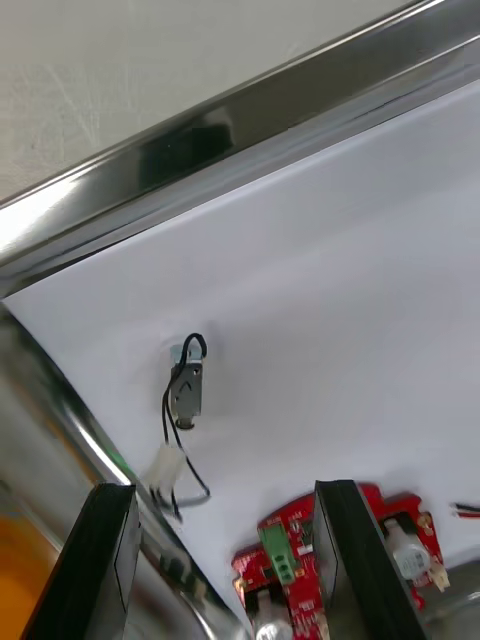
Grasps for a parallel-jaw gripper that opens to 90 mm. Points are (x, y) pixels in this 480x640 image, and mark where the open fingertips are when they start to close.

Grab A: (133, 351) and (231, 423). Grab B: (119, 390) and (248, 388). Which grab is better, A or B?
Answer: B

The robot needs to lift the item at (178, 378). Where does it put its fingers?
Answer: [[134, 390], [233, 389]]

